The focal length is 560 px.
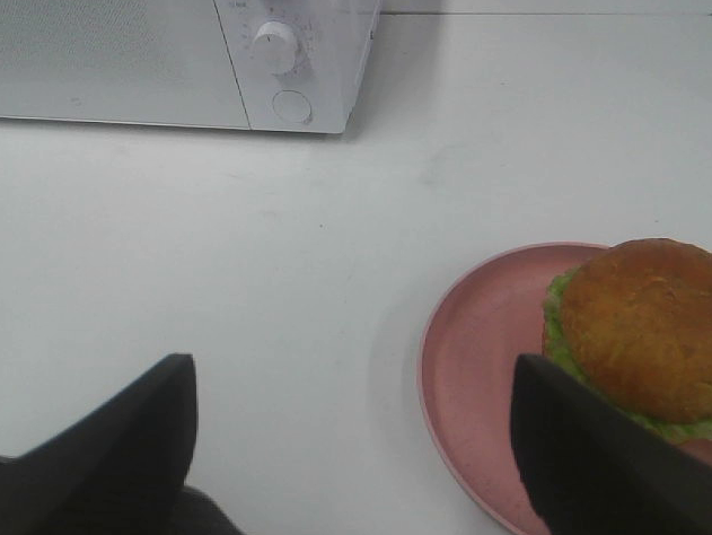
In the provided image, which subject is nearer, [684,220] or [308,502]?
[308,502]

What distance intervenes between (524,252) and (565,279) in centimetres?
6.0

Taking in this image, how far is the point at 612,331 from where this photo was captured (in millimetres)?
293

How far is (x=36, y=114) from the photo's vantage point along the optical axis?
0.565 meters

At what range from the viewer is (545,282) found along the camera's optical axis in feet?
1.341

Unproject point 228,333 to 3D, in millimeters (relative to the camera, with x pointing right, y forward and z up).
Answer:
(-94, 417, -48)

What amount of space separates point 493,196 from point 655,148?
0.514 ft

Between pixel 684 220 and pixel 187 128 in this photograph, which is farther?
pixel 187 128

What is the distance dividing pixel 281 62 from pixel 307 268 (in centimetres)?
16.7

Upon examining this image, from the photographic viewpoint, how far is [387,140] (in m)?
0.534

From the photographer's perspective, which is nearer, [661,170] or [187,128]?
[661,170]

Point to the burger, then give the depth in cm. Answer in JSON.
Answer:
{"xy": [640, 326], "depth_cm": 28.5}

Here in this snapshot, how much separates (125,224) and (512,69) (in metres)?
0.414

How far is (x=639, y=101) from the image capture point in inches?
21.32

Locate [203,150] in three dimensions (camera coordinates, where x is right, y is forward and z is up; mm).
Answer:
(-148, 546, 114)

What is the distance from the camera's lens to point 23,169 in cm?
55.2

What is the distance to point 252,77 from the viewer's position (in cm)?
48.5

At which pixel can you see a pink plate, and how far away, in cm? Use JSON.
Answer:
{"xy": [480, 370], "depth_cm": 37.6}

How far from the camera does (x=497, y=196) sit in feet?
1.564
